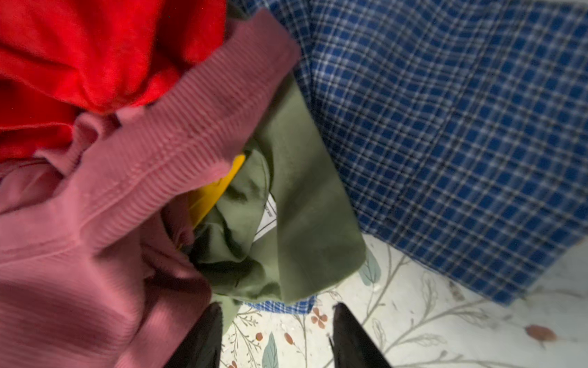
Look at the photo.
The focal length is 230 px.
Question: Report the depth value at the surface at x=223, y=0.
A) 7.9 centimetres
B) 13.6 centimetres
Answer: A

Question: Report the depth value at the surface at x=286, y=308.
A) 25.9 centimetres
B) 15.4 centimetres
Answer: B

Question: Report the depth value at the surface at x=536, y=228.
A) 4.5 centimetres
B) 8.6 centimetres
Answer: B

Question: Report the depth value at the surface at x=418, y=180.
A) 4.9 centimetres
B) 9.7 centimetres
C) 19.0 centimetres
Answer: B

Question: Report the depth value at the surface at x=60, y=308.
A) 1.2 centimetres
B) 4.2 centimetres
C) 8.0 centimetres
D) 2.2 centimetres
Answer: C

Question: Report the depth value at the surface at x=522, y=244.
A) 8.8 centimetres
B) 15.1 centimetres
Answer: A

